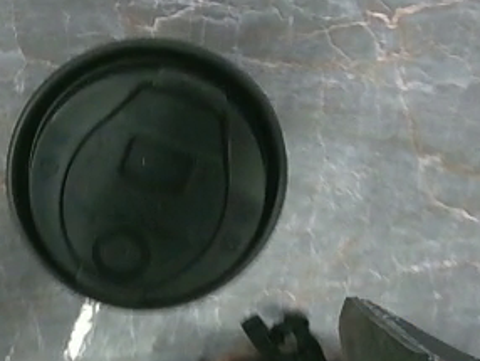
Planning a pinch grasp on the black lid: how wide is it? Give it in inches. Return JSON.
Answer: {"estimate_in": 3.3}
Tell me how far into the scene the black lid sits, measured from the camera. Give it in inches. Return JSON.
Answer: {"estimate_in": 7.7}
